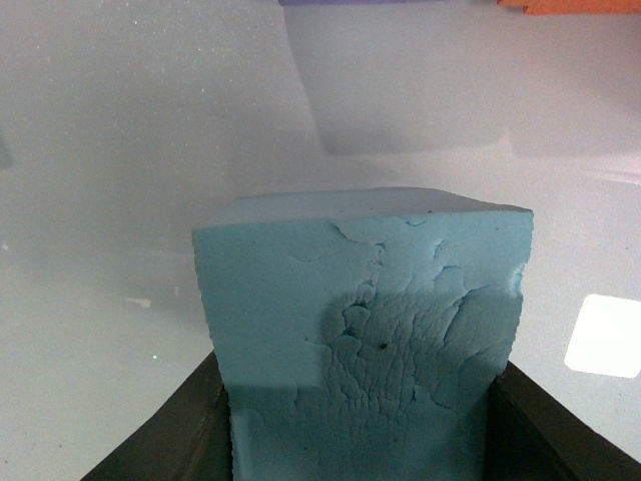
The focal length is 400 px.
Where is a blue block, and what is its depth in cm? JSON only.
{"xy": [364, 308], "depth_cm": 7.3}
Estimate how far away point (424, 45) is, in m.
0.143
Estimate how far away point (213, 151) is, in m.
0.148
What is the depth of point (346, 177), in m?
0.151
